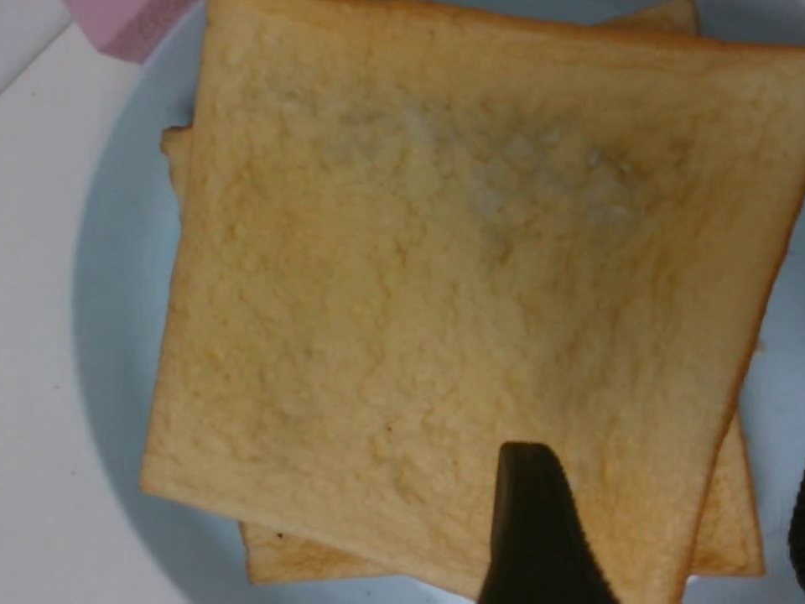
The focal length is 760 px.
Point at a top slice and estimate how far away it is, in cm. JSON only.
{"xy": [479, 277], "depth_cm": 16.2}
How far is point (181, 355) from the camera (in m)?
0.173
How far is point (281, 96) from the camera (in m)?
0.162
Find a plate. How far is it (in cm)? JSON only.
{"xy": [120, 277], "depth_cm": 19.5}
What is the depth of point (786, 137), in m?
0.132
